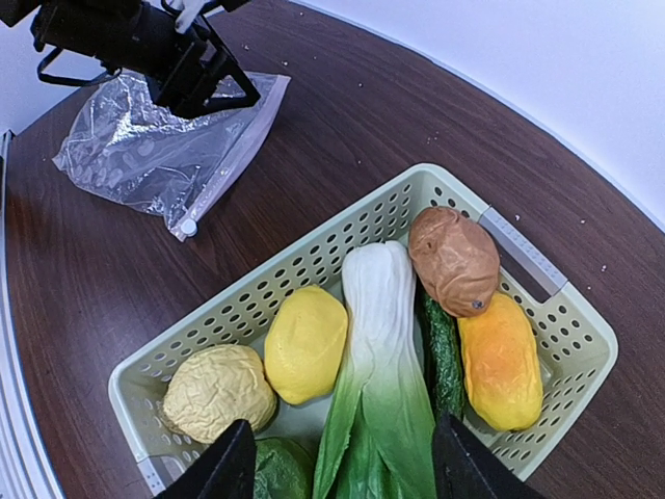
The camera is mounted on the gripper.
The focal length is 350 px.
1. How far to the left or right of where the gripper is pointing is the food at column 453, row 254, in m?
Best guess: 0.073 m right.
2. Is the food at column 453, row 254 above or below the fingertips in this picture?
In the picture, the food at column 453, row 254 is above the fingertips.
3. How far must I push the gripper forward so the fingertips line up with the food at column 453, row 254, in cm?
13.7 cm from the fingertips.
